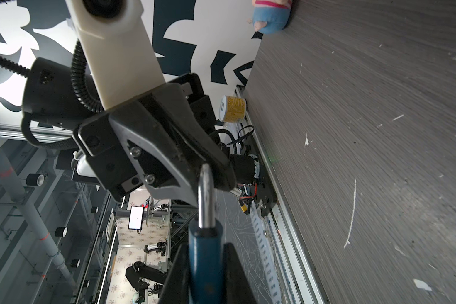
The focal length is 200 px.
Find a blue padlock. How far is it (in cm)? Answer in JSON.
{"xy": [204, 254], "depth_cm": 6.9}
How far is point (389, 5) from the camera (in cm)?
21.4
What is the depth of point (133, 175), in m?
0.152
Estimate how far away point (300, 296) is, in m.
0.294
